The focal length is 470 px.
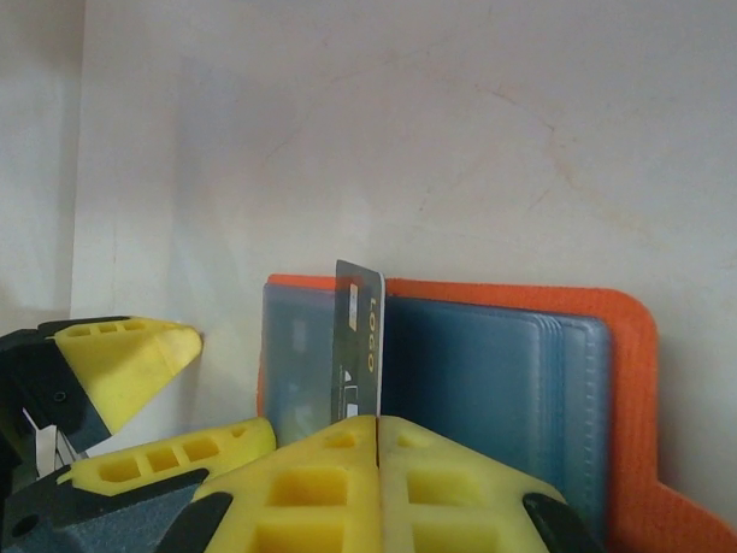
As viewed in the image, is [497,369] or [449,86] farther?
[449,86]

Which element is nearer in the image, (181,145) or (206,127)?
(206,127)

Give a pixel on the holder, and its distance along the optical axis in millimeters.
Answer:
(632,370), 82 millimeters

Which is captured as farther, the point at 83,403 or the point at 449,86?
the point at 83,403

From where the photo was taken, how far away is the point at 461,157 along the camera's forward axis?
0.120 meters

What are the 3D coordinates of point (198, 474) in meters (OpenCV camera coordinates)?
(-0.050, 0.058, 0.138)

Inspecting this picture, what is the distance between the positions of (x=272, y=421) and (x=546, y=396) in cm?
11.3

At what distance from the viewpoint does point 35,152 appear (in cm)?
56.3

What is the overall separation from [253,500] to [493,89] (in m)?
0.101

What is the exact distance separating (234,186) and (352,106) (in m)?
0.089

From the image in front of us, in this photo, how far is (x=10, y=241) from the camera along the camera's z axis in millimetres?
555

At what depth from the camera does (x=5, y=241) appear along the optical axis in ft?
1.814

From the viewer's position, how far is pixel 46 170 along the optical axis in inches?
22.49

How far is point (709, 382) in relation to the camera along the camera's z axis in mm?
79

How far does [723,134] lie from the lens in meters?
0.078

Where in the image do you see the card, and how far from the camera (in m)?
[360,333], 0.117 m

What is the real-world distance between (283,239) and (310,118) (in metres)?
0.047

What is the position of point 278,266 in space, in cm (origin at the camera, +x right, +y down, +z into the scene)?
(-3.5, -0.4, 18.7)

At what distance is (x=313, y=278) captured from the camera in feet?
0.539
